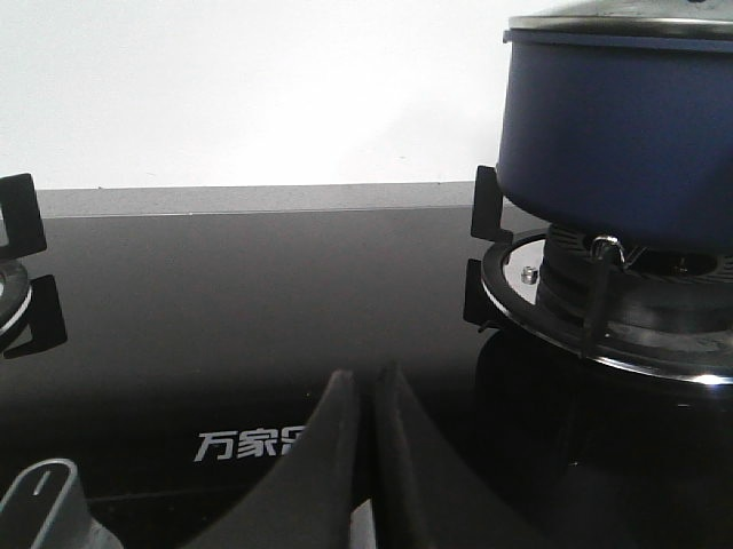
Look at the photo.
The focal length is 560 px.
Input: Distance from the metal-rimmed lid at (625, 23) to the spot at pixel (315, 81)? Use centimeters. Just the number.
Output: 34.8
Input: distance from camera to the metal-rimmed lid at (625, 23)? Use centimeters. Just the number.
Output: 21.2
Input: Given the spot at pixel (632, 148) and the spot at pixel (438, 95), return the one farther from the camera.
Output: spot at pixel (438, 95)
Input: I need to know which is nearer the camera, the spot at pixel (606, 85) or the spot at pixel (315, 81).
Output: spot at pixel (606, 85)
Input: Give me the range from the camera to the spot at pixel (397, 387). Use centimeters. Just the number.
Output: 9.6
Input: what depth is the spot at pixel (37, 23) at
Use centimeters. Just the number.
Output: 47.4
Input: At what distance from the camera does the spot at pixel (377, 58) appear? Use centimeters. Just the number.
Output: 52.1
